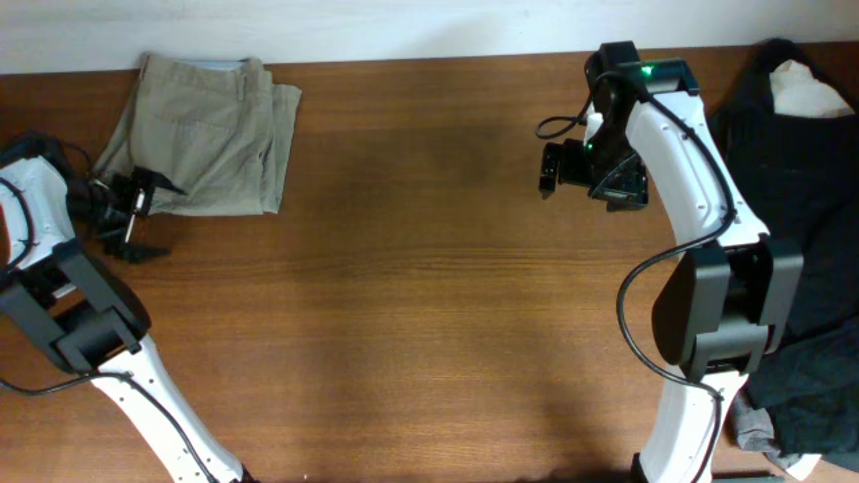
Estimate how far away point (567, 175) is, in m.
0.775
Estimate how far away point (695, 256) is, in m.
0.495
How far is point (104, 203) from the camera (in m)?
0.838
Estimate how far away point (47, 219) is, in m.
0.643
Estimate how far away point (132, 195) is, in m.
0.872
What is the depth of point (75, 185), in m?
0.810
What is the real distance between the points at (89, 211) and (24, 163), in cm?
13.0
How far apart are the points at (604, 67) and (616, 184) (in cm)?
14.9
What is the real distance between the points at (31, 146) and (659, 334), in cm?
73.2
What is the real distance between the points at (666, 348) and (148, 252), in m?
0.730
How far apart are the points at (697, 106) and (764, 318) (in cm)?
21.1
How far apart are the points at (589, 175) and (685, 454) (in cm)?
33.8
